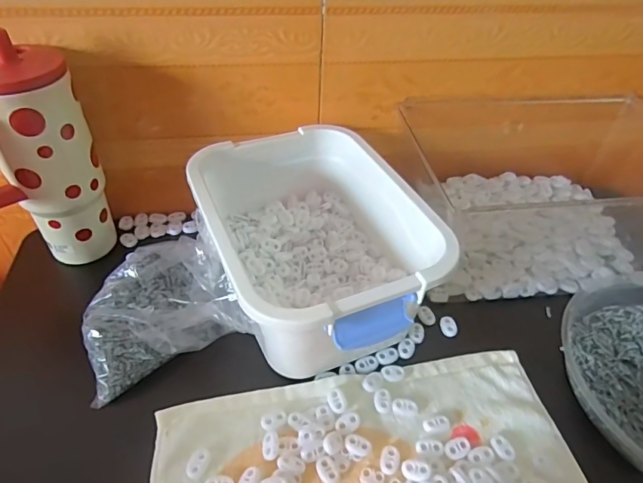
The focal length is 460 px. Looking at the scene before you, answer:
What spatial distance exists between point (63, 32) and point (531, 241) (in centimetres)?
53.9

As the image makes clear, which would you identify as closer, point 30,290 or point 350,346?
point 350,346

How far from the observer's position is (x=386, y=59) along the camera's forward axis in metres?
0.50

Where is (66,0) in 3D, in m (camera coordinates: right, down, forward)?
(-0.230, -0.217, 0.413)

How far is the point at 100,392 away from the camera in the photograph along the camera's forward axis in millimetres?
399

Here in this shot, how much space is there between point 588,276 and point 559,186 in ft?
0.46

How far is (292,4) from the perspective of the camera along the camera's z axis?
1.457 ft

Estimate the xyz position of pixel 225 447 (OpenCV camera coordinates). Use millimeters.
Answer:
(-78, 166, 369)

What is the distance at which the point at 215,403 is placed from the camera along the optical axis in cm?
39.8

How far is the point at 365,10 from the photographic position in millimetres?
458

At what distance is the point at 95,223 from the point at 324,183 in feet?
0.86

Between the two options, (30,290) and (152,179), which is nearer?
(30,290)

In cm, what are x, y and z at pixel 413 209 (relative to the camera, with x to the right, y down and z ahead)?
(8.6, -3.0, 42.8)

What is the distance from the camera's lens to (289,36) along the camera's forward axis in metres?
0.46

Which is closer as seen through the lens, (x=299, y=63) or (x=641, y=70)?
(x=299, y=63)

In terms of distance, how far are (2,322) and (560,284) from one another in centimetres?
59.7

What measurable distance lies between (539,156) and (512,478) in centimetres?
48.6

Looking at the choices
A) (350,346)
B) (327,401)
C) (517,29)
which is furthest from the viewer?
(517,29)

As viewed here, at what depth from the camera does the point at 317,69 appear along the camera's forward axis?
1.619ft

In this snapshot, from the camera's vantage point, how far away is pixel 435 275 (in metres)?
0.36

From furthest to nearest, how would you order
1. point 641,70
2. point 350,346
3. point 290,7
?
point 641,70 → point 290,7 → point 350,346

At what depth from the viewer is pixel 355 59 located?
0.49 m

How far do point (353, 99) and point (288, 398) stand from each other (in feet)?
1.09
